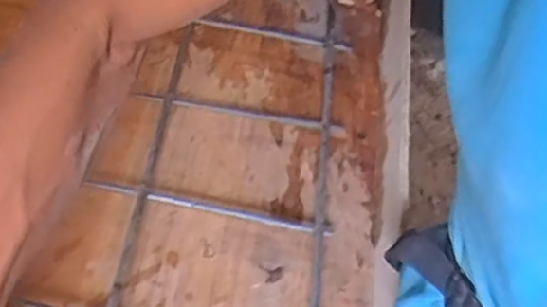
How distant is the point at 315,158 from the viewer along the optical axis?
0.667m

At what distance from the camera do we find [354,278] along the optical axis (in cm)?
60.6

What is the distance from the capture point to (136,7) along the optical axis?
12.12 inches

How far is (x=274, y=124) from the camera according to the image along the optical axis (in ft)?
2.222

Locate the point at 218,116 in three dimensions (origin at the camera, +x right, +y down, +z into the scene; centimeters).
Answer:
(-5.5, -3.7, 66.5)

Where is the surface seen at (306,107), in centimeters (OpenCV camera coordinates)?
(3.0, -4.7, 69.4)

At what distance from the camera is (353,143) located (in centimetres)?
68.4

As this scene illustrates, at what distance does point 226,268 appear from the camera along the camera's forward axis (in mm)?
588

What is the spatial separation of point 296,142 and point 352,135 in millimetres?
54

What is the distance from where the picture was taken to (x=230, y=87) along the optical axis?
2.286 feet

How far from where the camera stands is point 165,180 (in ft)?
2.039

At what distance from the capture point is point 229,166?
648 millimetres

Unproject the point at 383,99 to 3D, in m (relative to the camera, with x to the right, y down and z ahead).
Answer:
(0.105, -0.057, 0.717)
